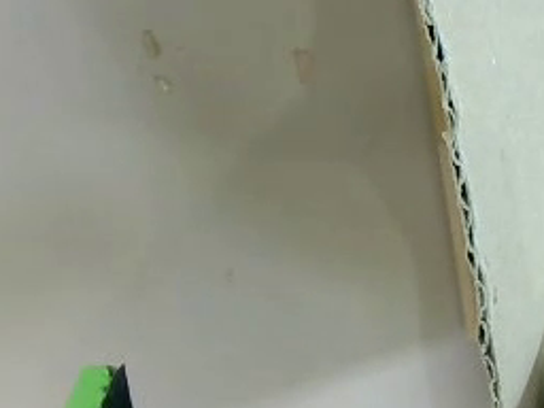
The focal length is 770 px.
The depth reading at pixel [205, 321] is 296 millimeters.
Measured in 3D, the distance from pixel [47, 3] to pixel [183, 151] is 72 millimeters.
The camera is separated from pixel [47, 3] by 251 millimeters.
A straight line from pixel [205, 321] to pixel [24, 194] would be 85 millimeters long.
